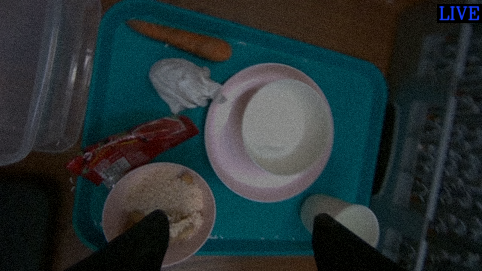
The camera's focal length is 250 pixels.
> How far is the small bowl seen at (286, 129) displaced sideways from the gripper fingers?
6.4 cm right.
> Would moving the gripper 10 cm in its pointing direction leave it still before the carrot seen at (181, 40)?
Yes.
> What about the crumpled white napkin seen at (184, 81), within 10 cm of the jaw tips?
No.
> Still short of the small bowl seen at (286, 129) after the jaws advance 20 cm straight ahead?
Yes.
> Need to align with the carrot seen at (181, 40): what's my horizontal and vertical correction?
7.2 cm left, 4.7 cm up.
